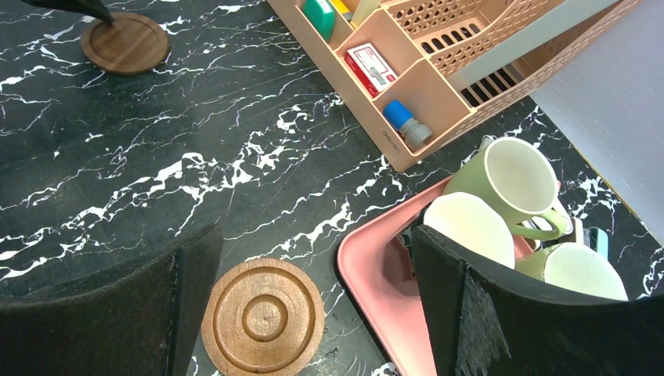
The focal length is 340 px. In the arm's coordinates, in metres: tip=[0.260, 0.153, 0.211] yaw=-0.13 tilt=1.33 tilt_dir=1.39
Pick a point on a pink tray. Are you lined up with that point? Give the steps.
Pink tray: pixel (372, 256)
Where the gripper would land if lowered straight down: (274, 297)
Gap right in the image ≈ 0.099 m
Gap up in the image ≈ 0.045 m
Image right, in the arm's axes = (cos(yaw), sin(yaw)) = (cos(-0.13), sin(-0.13)) = (0.992, -0.130)
Image up, in the arm's axes = (-sin(yaw), cos(yaw)) = (0.130, 0.992)
Move = gap right * image right + gap up * image up = 0.099 * (0.992, -0.130) + 0.045 * (0.130, 0.992) = (0.104, 0.032) m
Target = tip + move = (0.260, 0.153) + (0.104, 0.032) = (0.364, 0.185) m
Distance to move = sqrt(0.104^2 + 0.032^2) = 0.109 m
Lined up (within 0.02 m)? 0.109 >= 0.02, so no
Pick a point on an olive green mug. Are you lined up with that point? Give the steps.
Olive green mug: pixel (506, 175)
Where the gripper would land if lowered straight down: (274, 297)
Gap right in the image ≈ 0.221 m
Gap up in the image ≈ 0.116 m
Image right, in the arm's axes = (cos(yaw), sin(yaw)) = (cos(-0.13), sin(-0.13)) = (0.992, -0.130)
Image up, in the arm's axes = (-sin(yaw), cos(yaw)) = (0.130, 0.992)
Move = gap right * image right + gap up * image up = 0.221 * (0.992, -0.130) + 0.116 * (0.130, 0.992) = (0.234, 0.086) m
Target = tip + move = (0.260, 0.153) + (0.234, 0.086) = (0.494, 0.239) m
Distance to move = sqrt(0.234^2 + 0.086^2) = 0.249 m
Lined up (within 0.02 m)? 0.249 >= 0.02, so no
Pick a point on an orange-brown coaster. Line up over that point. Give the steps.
Orange-brown coaster: pixel (125, 45)
Where the gripper would land if lowered straight down: (274, 297)
Gap right in the image ≈ -0.189 m
Gap up in the image ≈ 0.270 m
Image right, in the arm's axes = (cos(yaw), sin(yaw)) = (cos(-0.13), sin(-0.13)) = (0.992, -0.130)
Image up, in the arm's axes = (-sin(yaw), cos(yaw)) = (0.130, 0.992)
Move = gap right * image right + gap up * image up = -0.189 * (0.992, -0.130) + 0.270 * (0.130, 0.992) = (-0.152, 0.292) m
Target = tip + move = (0.260, 0.153) + (-0.152, 0.292) = (0.108, 0.445) m
Distance to move = sqrt((-0.152)^2 + 0.292^2) = 0.329 m
Lined up before the move (within 0.02 m)? 0.329 >= 0.02, so no
